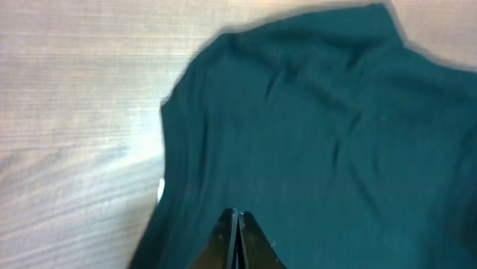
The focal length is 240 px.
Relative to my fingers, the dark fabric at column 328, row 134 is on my right.
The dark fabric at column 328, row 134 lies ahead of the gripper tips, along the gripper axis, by 18 cm.
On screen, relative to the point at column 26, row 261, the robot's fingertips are higher.
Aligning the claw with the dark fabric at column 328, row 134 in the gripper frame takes 10 cm right and 5 cm down.
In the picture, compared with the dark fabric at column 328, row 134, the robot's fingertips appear lower.
